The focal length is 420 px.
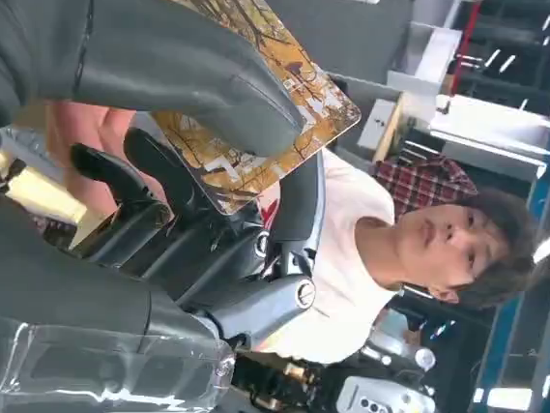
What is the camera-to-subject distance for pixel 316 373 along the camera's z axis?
6.635ft

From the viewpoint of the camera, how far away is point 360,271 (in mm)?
772

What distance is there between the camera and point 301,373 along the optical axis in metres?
2.010

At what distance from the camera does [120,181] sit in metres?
0.158

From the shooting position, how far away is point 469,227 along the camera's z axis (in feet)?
2.147

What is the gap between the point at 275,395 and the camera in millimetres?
2011

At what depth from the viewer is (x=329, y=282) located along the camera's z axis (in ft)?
2.539

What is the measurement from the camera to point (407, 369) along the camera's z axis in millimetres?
1953

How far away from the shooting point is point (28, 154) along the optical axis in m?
0.485
